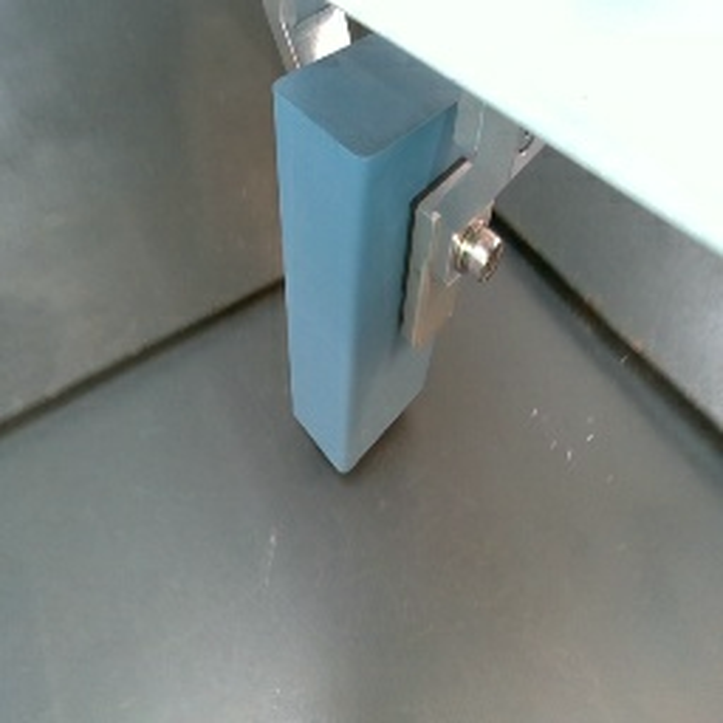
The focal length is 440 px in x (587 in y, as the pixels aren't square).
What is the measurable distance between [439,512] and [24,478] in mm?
166

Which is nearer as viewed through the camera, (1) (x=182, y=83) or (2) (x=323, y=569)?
(2) (x=323, y=569)

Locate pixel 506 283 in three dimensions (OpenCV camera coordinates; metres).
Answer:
(0.083, -0.033, 0.239)

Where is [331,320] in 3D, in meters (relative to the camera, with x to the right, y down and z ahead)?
(-0.007, -0.010, 0.137)

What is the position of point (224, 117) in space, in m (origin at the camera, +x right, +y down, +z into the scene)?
(-0.061, -0.088, 0.207)

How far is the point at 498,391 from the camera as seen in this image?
0.204 meters

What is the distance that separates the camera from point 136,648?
14.7cm

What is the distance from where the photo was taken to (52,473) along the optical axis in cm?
17.7

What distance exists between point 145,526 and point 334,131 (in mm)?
131

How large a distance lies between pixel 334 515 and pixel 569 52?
13.9cm

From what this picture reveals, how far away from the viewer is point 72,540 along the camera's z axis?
0.538ft

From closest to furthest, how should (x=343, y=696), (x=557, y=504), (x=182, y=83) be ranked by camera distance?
(x=343, y=696)
(x=557, y=504)
(x=182, y=83)

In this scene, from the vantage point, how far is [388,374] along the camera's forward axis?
0.162 m

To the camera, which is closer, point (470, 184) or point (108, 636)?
point (470, 184)

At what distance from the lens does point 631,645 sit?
0.497 feet

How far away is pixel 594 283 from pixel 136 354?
22.0 centimetres

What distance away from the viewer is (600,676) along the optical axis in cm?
14.7

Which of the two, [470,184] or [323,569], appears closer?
[470,184]

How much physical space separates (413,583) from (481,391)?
7.6 centimetres

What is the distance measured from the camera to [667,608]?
6.21 inches

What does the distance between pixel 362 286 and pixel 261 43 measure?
0.465 feet

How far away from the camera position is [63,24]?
179mm

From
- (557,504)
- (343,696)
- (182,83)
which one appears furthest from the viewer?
(182,83)
